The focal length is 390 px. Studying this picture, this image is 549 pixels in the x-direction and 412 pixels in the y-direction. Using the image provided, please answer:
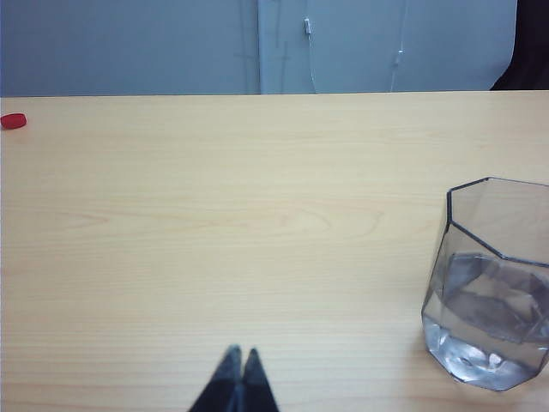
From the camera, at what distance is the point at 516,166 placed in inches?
17.96

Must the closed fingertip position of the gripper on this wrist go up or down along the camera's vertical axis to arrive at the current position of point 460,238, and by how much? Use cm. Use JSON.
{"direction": "up", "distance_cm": 2.3}

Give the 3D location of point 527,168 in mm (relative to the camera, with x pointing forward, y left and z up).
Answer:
(452, -284, 44)

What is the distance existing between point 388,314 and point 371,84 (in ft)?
5.540

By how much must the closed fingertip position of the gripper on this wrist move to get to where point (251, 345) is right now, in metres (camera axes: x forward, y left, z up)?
(0.161, 0.010, -0.053)

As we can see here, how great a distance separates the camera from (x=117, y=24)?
165.0cm

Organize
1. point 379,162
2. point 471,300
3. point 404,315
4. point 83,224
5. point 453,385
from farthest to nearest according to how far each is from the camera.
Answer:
point 379,162
point 83,224
point 404,315
point 453,385
point 471,300

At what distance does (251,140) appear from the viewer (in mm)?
522

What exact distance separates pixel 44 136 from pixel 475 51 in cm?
177.6

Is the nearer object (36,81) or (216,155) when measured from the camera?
(216,155)

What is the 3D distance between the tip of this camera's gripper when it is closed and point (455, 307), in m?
0.151

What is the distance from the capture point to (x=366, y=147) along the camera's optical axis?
0.502 metres

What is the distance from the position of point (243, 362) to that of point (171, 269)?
10.6 cm

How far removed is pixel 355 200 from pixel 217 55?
60.27 inches

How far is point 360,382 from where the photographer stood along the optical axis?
0.764ft

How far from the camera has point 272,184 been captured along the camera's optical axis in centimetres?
42.6

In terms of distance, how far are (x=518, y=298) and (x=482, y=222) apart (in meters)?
0.062

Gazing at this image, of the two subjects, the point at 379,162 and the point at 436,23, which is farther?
the point at 436,23

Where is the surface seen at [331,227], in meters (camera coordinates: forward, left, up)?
(0.362, -0.046, -0.019)

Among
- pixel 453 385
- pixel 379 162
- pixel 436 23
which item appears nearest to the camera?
pixel 453 385

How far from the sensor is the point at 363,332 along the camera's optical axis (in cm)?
26.3

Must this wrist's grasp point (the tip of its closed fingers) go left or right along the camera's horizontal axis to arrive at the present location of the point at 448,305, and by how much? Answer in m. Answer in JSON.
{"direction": "right", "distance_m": 0.098}

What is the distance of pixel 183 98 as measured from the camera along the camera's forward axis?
66.8cm

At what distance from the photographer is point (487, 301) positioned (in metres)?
0.192

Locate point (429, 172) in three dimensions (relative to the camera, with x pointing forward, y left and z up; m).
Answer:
(0.446, -0.168, 0.040)

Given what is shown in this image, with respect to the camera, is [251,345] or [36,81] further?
[36,81]

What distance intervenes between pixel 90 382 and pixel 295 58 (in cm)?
169.9
